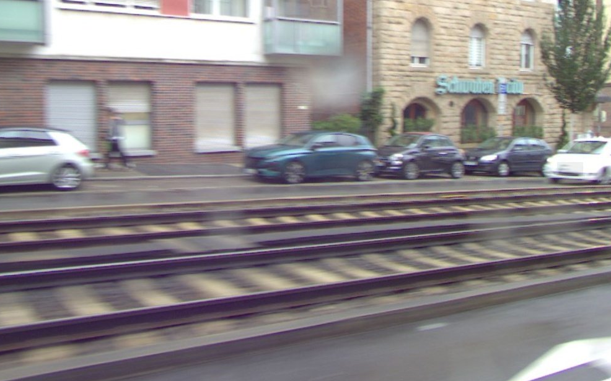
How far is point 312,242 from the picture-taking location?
8375mm

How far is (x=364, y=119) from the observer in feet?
85.1

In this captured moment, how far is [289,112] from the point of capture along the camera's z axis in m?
22.7

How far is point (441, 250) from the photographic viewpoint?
29.0ft

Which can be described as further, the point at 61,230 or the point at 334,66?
the point at 334,66

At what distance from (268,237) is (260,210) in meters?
2.89

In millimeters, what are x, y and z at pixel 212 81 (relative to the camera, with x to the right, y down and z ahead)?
(-3206, -3605, 20691)

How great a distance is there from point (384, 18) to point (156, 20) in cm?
1032

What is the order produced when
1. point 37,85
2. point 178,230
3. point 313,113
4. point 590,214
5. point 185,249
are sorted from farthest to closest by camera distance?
point 313,113 > point 37,85 > point 590,214 > point 178,230 > point 185,249

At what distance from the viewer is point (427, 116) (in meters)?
27.7

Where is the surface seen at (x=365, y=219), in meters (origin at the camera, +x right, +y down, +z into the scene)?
(0.95, 0.45, 10.37)

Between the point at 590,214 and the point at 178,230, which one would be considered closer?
the point at 178,230

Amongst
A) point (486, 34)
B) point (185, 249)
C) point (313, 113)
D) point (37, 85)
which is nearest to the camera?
point (185, 249)

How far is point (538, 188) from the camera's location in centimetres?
1739

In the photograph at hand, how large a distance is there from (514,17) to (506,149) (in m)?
10.2

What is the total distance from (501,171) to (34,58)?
16644mm

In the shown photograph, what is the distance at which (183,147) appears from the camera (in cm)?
2006

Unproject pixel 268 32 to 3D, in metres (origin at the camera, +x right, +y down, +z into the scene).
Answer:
(-1.29, -5.33, 21.11)

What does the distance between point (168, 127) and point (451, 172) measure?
9641 millimetres

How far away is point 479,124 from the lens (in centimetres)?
2999

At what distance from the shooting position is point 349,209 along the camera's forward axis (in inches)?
478

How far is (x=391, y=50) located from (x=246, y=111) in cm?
740
